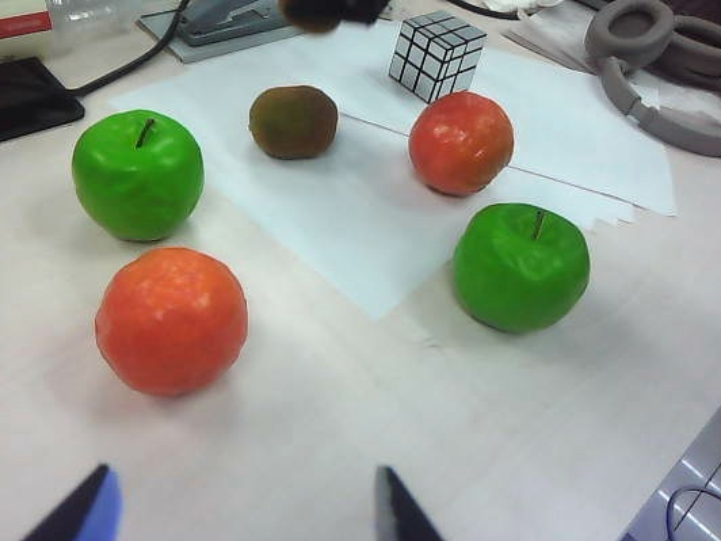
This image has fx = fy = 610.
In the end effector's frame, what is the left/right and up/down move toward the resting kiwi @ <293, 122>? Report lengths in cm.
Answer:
0.3 to the left, then 7.5 down
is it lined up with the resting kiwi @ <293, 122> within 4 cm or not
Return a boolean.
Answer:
False
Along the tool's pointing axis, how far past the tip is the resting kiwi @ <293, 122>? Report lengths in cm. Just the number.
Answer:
38.0
